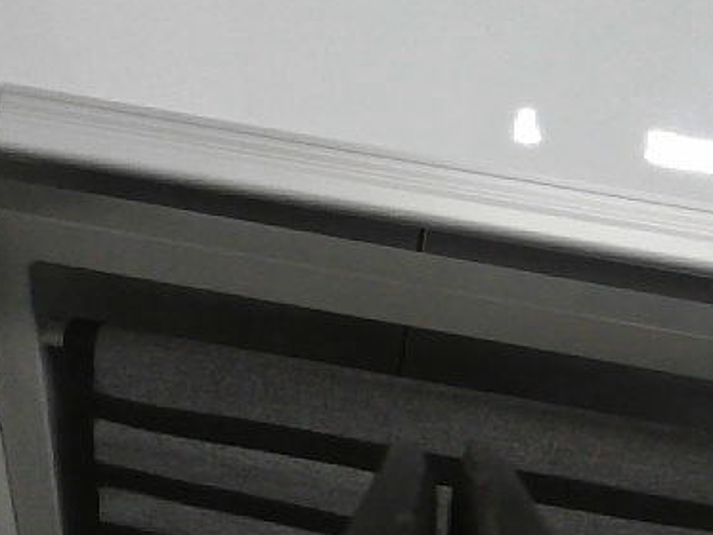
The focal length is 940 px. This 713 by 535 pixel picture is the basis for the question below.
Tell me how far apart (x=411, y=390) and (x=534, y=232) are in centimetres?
11.2

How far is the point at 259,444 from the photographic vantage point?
382 millimetres

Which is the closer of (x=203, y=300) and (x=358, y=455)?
(x=203, y=300)

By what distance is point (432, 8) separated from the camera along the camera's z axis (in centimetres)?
26.3

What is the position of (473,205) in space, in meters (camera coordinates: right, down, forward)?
(0.033, -0.018, 0.265)

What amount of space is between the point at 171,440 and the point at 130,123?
0.16 meters

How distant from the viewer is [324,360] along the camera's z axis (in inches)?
14.13

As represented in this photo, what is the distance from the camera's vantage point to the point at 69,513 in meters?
0.43

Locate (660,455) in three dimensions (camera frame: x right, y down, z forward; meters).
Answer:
(0.115, 0.072, 0.352)

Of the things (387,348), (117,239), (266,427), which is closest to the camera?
(117,239)

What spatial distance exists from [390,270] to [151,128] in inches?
3.25

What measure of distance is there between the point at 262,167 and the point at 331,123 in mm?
23

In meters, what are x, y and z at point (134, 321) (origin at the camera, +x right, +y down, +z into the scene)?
(-0.082, 0.020, 0.363)

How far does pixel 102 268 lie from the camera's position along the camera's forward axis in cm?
33.5

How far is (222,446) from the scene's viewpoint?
1.264 feet

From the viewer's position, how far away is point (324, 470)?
38.4cm

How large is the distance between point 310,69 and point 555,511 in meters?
0.21

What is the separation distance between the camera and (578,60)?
0.856 ft

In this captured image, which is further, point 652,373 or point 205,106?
point 652,373

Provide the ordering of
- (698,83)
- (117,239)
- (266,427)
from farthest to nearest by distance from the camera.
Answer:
(266,427)
(117,239)
(698,83)

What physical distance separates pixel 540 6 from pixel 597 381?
0.14 meters

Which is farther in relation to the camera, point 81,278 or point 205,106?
point 81,278

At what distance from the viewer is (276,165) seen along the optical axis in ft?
0.88
